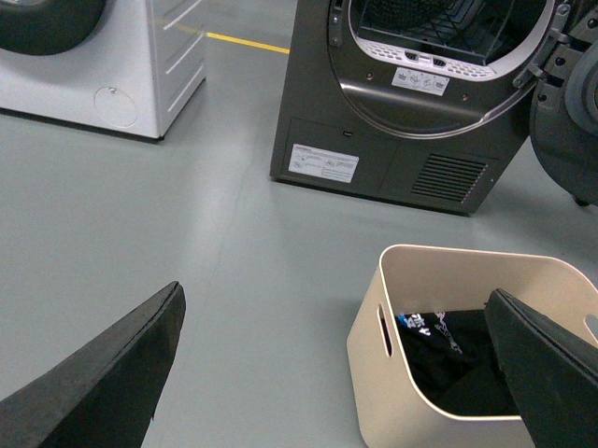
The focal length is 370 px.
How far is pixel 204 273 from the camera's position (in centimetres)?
76.0

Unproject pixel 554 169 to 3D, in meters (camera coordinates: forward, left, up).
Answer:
(0.848, -0.587, 0.138)

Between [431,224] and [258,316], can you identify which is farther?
[431,224]

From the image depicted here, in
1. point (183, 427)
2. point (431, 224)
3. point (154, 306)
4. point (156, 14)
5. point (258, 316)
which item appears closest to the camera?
point (154, 306)

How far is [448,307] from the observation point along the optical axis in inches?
28.51

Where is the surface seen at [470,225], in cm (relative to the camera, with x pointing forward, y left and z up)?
(108.5, -50.2, 1.2)

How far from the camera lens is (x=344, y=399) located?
0.62 meters

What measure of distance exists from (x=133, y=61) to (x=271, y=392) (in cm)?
83.3

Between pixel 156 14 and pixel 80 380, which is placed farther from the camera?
pixel 156 14

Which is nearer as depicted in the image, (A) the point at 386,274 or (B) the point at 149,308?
(B) the point at 149,308

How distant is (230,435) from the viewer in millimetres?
551

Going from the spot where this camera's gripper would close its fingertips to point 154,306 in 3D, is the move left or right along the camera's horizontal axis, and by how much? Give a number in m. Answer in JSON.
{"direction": "left", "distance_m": 0.042}

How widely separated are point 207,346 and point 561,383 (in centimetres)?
63.0

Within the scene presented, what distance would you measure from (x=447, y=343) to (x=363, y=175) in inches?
19.74

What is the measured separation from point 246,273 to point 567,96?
0.76 m

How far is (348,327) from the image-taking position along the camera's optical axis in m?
0.73

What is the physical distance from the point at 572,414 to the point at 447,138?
0.95 metres

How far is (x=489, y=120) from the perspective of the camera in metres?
0.89

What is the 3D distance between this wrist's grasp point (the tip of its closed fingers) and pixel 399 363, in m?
0.40

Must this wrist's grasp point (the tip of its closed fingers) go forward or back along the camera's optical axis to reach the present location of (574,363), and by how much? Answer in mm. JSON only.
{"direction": "back", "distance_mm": 31}

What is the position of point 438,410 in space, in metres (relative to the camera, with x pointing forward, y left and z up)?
(0.396, -0.150, -0.193)

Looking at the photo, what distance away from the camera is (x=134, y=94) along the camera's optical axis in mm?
970

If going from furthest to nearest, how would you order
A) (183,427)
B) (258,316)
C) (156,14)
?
(156,14) > (258,316) > (183,427)

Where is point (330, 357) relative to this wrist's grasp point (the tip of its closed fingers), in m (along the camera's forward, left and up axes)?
(0.569, -0.048, -0.209)

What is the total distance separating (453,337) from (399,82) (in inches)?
22.24

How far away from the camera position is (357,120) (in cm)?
91.0

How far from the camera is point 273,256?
83.7cm
